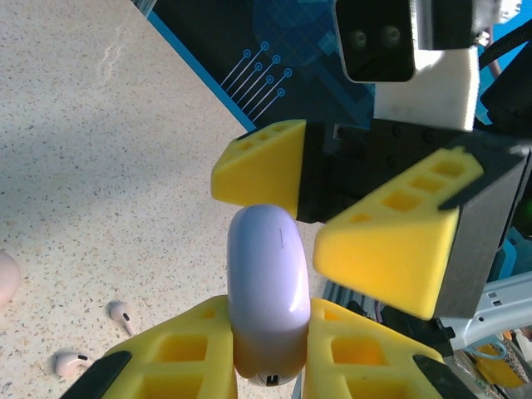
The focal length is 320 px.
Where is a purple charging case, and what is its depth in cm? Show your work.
Pixel: (264, 278)
Edge pixels: (227, 297), (310, 293)
Size in pixels = sqrt((310 - 227)^2 + (297 - 293)^2) = 83 px
Physical size ≈ 1.9 cm
Depth = focal length * physical size / size in pixels = 320 * 1.9 / 83 = 7.3 cm
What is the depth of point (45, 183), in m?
0.319
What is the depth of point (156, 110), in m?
0.511
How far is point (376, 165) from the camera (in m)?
0.166
